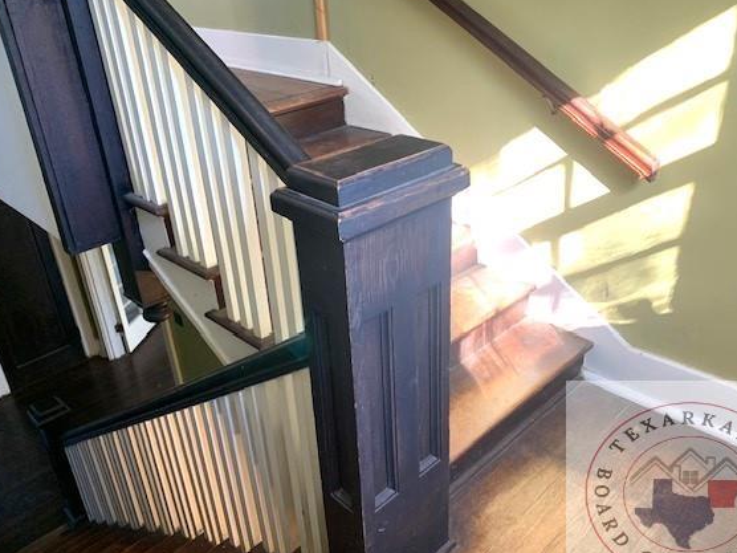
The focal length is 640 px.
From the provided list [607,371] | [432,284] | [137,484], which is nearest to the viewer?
[432,284]

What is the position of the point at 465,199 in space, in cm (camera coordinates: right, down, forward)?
(36, -28, 234)

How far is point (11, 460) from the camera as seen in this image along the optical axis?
4912 millimetres

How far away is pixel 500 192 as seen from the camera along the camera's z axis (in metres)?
2.22

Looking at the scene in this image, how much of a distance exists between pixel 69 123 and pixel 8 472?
152 inches

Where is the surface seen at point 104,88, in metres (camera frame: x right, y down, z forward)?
(-0.79, -0.56, 1.95)

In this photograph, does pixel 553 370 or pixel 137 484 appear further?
pixel 137 484

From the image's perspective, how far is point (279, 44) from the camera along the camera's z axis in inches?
109

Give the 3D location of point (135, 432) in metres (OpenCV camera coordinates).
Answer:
(-0.83, 0.56, 2.32)

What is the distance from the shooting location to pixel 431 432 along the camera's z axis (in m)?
1.32

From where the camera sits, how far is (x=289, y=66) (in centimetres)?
277

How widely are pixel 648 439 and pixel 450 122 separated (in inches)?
48.2

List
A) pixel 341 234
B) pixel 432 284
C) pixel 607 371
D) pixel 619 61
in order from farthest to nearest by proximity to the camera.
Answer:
pixel 607 371 > pixel 619 61 > pixel 432 284 > pixel 341 234

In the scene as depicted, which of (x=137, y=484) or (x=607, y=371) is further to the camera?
(x=137, y=484)

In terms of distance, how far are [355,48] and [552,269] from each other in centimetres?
113

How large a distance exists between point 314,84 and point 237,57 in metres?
0.58

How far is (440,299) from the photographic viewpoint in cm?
121

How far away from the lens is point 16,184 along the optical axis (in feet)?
7.31

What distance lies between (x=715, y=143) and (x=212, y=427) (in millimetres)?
1533

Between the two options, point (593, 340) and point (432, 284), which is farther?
point (593, 340)

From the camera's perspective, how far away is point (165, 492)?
235 cm

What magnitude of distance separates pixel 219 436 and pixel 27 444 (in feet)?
13.5

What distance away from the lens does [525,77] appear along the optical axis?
1.90 meters
